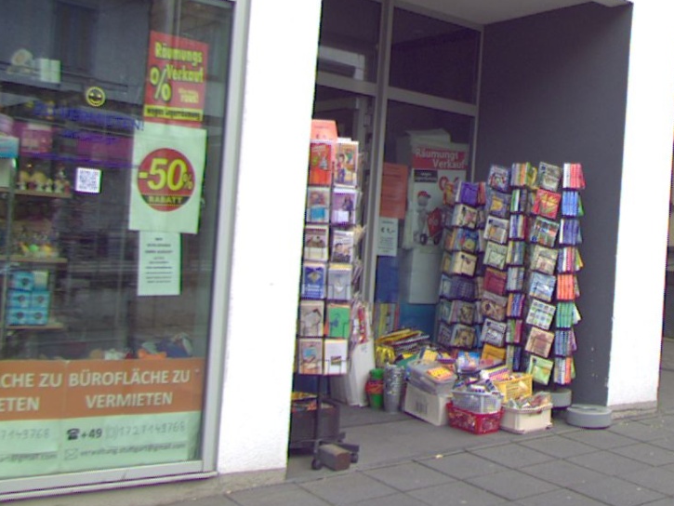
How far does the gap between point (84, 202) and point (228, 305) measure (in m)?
0.87

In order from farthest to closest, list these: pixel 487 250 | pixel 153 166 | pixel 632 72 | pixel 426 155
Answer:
pixel 426 155 → pixel 487 250 → pixel 632 72 → pixel 153 166

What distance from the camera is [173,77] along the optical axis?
4527 millimetres

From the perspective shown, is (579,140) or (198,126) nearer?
(198,126)

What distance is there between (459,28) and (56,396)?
4.54m

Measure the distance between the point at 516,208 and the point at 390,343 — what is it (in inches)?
54.2

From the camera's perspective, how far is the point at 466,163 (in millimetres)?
7869

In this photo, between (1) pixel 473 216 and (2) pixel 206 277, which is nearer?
(2) pixel 206 277

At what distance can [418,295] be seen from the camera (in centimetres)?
774

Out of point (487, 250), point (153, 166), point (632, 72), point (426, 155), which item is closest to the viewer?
point (153, 166)

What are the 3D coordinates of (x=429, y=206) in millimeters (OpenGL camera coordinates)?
(796, 381, -7786)

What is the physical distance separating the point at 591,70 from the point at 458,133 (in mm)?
1612

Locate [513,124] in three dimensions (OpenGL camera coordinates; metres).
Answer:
(1.46, 1.02, -7.47)

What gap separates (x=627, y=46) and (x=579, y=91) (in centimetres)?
51

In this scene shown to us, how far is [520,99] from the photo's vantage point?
24.3ft

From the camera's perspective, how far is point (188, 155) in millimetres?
4581

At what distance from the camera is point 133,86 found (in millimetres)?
4422

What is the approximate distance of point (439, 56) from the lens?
8.46 metres

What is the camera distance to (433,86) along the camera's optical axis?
8393mm

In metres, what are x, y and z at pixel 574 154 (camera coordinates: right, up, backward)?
(1.82, 0.72, -6.91)

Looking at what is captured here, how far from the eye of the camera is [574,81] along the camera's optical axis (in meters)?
6.88

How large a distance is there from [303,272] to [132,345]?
2.57m

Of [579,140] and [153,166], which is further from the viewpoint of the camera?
[579,140]
